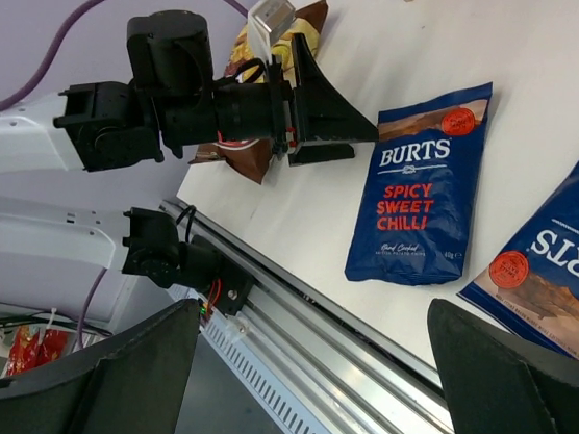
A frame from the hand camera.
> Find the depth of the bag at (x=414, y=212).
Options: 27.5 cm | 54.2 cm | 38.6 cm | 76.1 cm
38.6 cm
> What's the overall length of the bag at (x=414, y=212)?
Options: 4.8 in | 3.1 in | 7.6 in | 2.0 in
7.6 in
